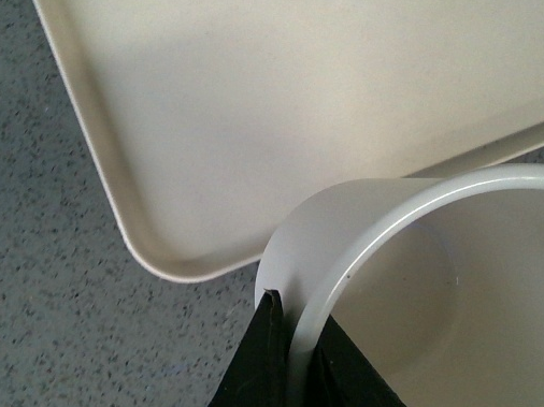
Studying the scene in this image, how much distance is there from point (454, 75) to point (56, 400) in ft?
0.892

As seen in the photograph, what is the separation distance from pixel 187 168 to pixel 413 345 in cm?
13.6

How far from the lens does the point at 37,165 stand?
0.695 feet

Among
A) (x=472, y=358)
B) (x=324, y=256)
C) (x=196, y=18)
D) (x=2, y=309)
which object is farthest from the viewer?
(x=196, y=18)

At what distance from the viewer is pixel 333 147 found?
234 mm

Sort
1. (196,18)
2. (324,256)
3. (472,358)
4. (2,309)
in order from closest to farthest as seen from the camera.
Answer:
(324,256), (472,358), (2,309), (196,18)

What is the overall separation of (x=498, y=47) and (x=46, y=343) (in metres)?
0.292

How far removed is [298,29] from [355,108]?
0.176 ft

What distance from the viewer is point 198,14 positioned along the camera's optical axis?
9.16 inches

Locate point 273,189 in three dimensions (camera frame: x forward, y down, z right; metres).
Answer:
(0.229, -0.007, 0.001)

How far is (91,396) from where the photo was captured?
0.676ft

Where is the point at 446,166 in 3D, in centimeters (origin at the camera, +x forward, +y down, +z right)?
(23.8, -2.0, 9.4)

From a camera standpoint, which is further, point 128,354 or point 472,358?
point 128,354

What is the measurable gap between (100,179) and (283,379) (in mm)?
175

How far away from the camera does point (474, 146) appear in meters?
0.244

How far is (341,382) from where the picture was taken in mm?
70

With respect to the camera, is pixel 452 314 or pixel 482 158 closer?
pixel 452 314

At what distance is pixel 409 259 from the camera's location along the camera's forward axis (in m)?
0.170

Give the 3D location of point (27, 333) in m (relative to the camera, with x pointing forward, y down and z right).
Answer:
(0.204, 0.065, -0.122)

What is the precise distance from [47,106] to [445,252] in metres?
0.201

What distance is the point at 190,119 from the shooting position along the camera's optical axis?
227 mm

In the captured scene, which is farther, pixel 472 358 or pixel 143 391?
pixel 143 391

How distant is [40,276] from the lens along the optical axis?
20.7 cm
